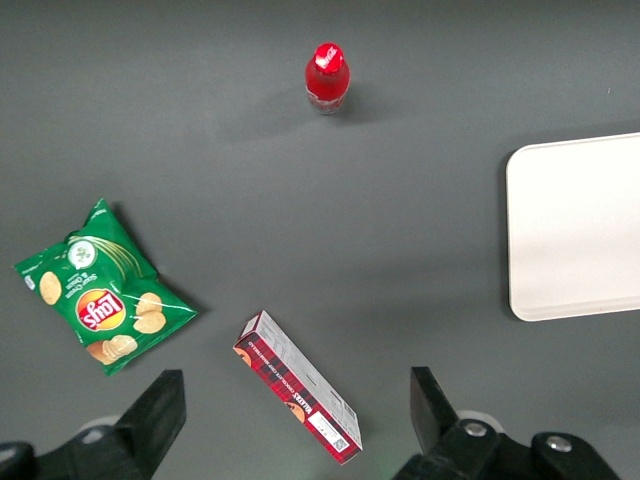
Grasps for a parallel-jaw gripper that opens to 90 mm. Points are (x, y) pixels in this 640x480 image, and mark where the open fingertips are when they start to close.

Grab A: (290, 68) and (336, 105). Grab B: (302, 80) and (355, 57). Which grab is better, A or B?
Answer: B

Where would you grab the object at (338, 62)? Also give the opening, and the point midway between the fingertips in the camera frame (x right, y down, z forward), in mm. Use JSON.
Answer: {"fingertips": [[302, 91], [358, 49]], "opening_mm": 73, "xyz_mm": [8, -184, 409]}

